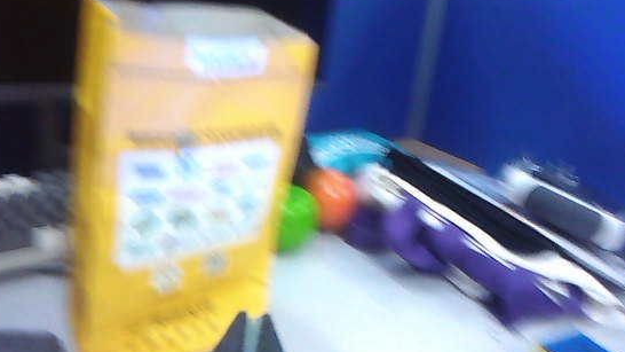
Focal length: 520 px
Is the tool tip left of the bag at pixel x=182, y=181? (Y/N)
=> N.
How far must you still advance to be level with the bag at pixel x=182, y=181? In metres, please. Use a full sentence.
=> In the gripper's forward direction, the gap from the tips to the bag at pixel x=182, y=181 measures 0.226 metres.
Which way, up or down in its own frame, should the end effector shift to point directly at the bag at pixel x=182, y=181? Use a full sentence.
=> For pointing at the bag at pixel x=182, y=181, the required vertical shift in the gripper's frame is down.
